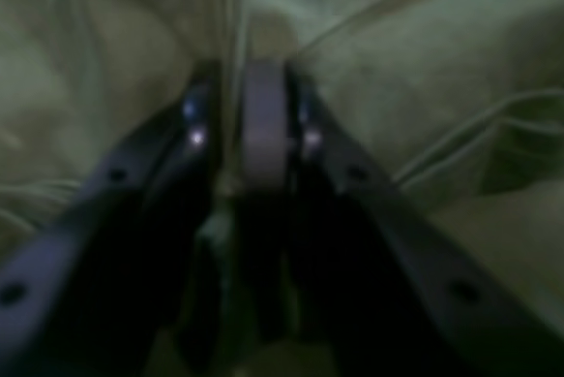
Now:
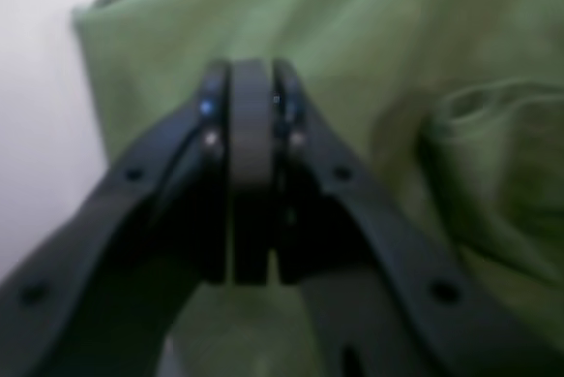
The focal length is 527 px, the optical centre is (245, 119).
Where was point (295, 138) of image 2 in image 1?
on the gripper
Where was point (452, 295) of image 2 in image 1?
on the gripper
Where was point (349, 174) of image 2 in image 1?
on the gripper
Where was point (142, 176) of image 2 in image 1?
on the gripper
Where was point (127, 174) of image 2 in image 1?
on the gripper
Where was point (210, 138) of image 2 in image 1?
on the gripper
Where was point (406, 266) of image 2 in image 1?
on the gripper
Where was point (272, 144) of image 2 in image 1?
on the gripper
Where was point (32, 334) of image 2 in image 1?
on the gripper
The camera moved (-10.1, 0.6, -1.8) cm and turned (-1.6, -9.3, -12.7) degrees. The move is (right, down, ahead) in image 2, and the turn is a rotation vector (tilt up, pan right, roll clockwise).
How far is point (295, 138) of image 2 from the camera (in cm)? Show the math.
In image 1: it moves with the camera, so can't triangulate
Estimated depth ≈ 9.4 cm
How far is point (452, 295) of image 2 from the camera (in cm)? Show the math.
In image 1: it moves with the camera, so can't triangulate
Estimated depth ≈ 6.4 cm
